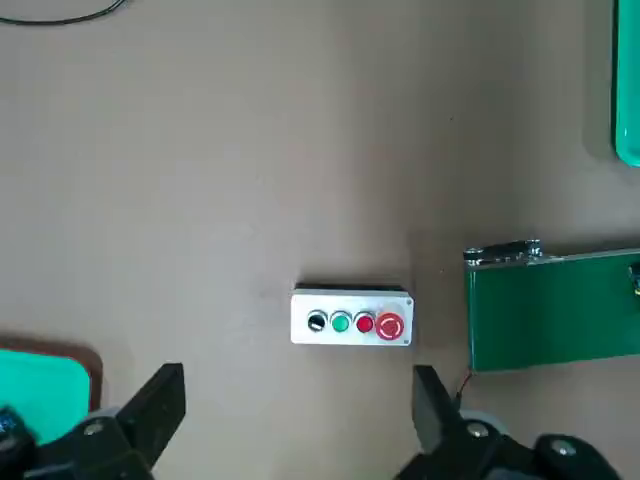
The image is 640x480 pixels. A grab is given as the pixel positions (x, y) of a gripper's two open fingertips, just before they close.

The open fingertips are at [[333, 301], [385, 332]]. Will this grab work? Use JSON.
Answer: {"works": false, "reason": "too_narrow"}

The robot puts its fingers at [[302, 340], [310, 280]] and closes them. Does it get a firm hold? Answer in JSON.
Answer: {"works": false, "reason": "off_balance"}

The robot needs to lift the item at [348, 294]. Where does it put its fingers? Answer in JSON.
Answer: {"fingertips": [[353, 346], [362, 286]]}

